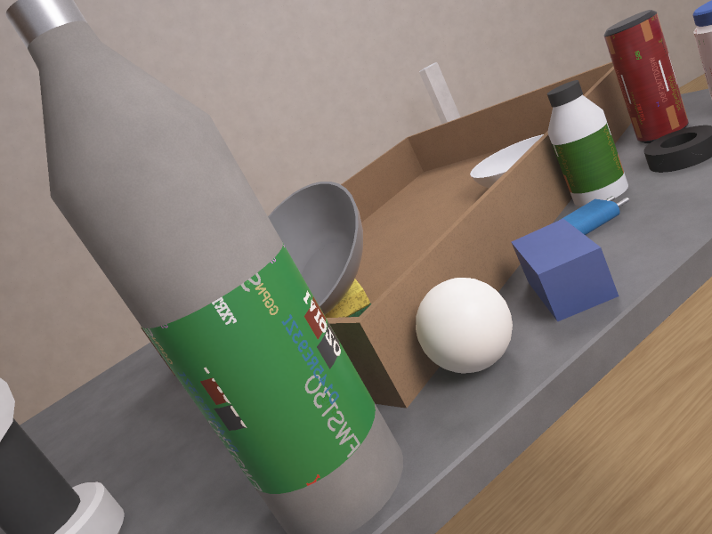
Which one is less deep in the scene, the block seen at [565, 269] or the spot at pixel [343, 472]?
the spot at pixel [343, 472]
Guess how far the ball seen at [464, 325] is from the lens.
~0.348 metres
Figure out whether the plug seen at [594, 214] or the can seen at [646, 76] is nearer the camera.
the plug
